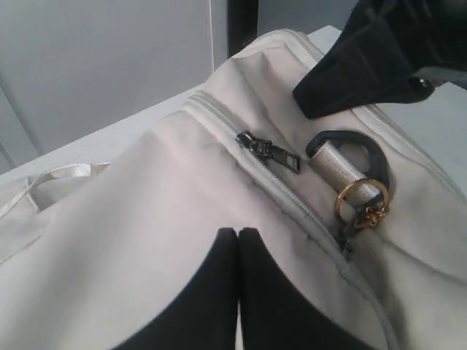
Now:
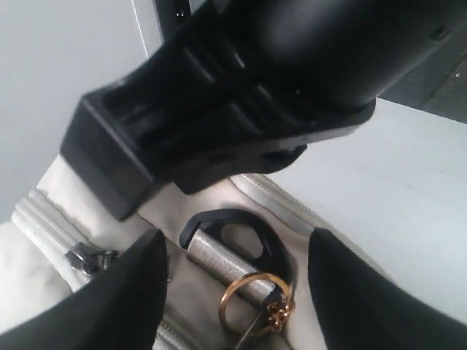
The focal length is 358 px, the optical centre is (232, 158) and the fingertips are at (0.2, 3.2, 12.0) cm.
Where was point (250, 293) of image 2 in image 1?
[357, 195]
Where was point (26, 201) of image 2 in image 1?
[199, 97]
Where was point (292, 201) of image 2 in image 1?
[404, 133]
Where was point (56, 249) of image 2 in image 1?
[227, 132]
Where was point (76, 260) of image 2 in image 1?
[246, 140]
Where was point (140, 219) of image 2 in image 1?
[277, 127]
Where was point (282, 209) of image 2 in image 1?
[392, 137]
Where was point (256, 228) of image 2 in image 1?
[369, 149]
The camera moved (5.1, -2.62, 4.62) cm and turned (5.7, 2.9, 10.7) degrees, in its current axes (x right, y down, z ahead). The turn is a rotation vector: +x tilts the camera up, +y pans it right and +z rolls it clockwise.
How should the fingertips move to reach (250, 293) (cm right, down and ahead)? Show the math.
In image 1: (357, 195)
Lens distortion: small
Without the rotation = (357, 195) rotated by (-5.7, -2.9, -10.7) degrees = (346, 208)
Parallax in x = 346 - 250 = 96 px
Pixels from centre = 346 - 232 = 114 px
Depth = (focal length · move right - pixels from centre · move ahead) / parallax = (358 · 5.1 - 114 · 4.62) / 96 = (1825.8 - 526.68) / 96 = 1299.12 / 96 = 13.5 cm
Right of the camera = (x - centre x) · depth / focal length = (250 - 232) · 13.5 / 358 = 0.7 cm
Down from the camera = (y - centre y) · depth / focal length = (293 - 158) · 13.5 / 358 = 5.1 cm
From the fingertips = (right, down, depth) - fingertips = (0.7, 5.1, 13.5) - (0.2, 3.2, 12.0) = (0.5, 1.9, 1.5) cm
Would the fingertips close on that exact spot? no
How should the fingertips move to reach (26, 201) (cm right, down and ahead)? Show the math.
In image 1: (199, 97)
Lens distortion: small
Without the rotation = (199, 97) rotated by (-5.7, -2.9, -10.7) degrees = (174, 141)
Parallax in x = 174 - 26 = 148 px
Pixels from centre = 174 - 232 = -58 px
Depth = (focal length · move right - pixels from centre · move ahead) / parallax = (358 · 5.1 - (-58) · 4.62) / 148 = (1825.8 - (-267.96)) / 148 = 2093.76 / 148 = 14.1 cm
Right of the camera = (x - centre x) · depth / focal length = (26 - 232) · 14.1 / 358 = -8.1 cm
Down from the camera = (y - centre y) · depth / focal length = (201 - 158) · 14.1 / 358 = 1.7 cm
From the fingertips = (right, down, depth) - fingertips = (-8.1, 1.7, 14.1) - (0.2, 3.2, 12.0) = (-8.3, -1.5, 2.1) cm
Would the fingertips close on that exact spot? no
